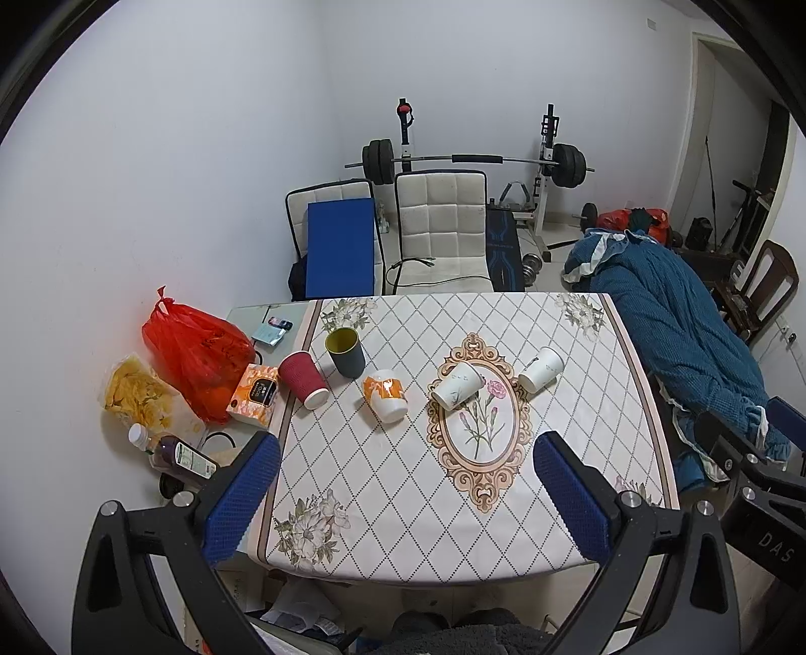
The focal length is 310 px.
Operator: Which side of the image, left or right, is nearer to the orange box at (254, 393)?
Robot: left
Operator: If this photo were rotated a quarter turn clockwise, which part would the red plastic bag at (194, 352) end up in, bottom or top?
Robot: top
